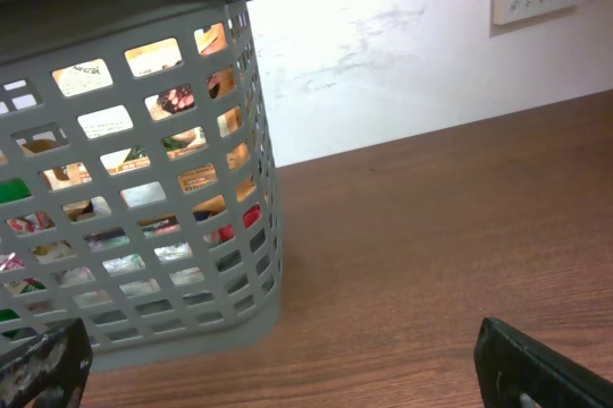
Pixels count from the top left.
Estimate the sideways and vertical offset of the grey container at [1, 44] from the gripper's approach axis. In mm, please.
The gripper should go 133 millimetres to the left and 68 millimetres up.
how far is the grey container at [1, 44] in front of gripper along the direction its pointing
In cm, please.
That'd be 11.1 centimetres.
